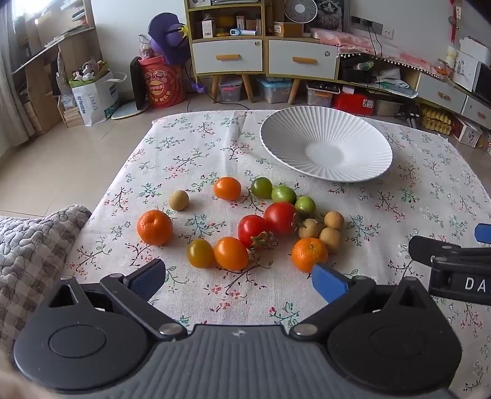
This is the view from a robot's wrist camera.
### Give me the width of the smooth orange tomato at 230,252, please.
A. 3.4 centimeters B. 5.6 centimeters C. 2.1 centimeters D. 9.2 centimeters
A

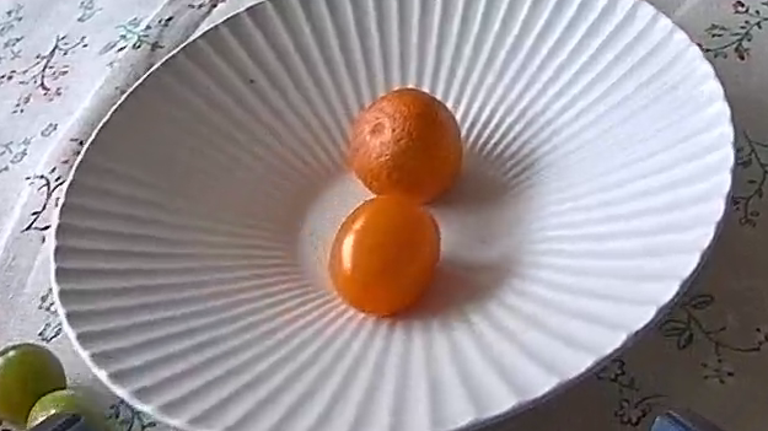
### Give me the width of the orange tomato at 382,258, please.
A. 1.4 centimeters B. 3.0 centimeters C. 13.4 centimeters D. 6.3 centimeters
B

